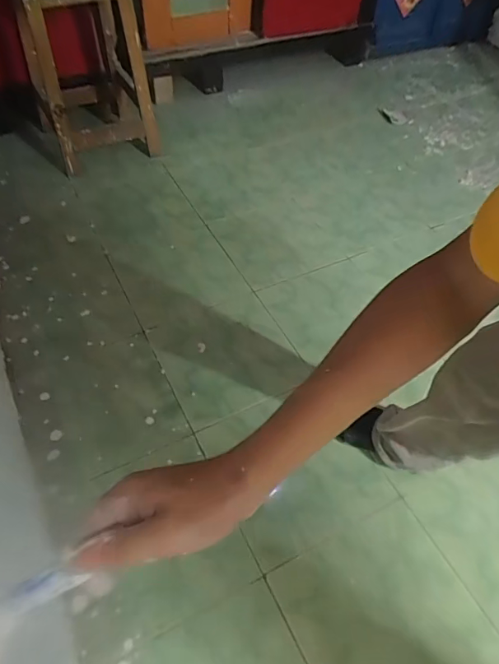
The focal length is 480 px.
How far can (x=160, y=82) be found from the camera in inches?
74.20

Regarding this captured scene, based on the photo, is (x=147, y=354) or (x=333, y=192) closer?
(x=147, y=354)

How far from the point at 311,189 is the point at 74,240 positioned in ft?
2.465

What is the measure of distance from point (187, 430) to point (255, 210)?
2.473 ft

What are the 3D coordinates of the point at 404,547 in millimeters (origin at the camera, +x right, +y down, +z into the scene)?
(277, 386, 853)

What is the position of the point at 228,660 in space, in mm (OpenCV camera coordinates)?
(-33, 517, 748)

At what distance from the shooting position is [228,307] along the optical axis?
121.0 centimetres

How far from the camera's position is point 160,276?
1.305 metres

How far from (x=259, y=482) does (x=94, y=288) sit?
1008 millimetres

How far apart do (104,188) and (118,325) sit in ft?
1.992

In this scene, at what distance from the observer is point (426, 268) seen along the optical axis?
40.1cm

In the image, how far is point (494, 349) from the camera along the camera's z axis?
497 millimetres

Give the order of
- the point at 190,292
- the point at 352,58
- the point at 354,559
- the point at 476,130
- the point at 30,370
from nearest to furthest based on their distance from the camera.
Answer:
1. the point at 354,559
2. the point at 30,370
3. the point at 190,292
4. the point at 476,130
5. the point at 352,58

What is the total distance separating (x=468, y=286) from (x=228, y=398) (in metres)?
0.729

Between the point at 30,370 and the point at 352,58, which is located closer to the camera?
the point at 30,370

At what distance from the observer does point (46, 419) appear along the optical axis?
3.280ft

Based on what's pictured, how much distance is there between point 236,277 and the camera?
1.293 metres

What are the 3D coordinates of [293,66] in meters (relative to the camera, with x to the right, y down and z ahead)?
(0.192, -1.168, 2.092)

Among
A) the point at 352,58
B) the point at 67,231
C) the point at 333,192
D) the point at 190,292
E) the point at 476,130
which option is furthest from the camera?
the point at 352,58

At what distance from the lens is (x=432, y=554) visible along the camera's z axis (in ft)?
2.778

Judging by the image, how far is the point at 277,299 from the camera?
122.5cm

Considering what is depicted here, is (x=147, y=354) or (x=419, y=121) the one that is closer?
(x=147, y=354)

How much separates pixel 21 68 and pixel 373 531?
169.2 cm
